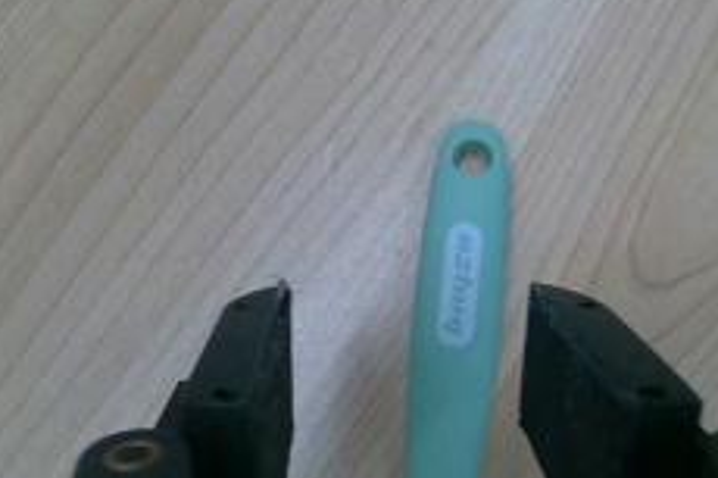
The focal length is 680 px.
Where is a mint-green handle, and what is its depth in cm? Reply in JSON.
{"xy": [466, 229], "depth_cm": 13.6}
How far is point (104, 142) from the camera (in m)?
0.157
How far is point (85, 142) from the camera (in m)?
0.157
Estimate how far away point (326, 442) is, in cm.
14.3
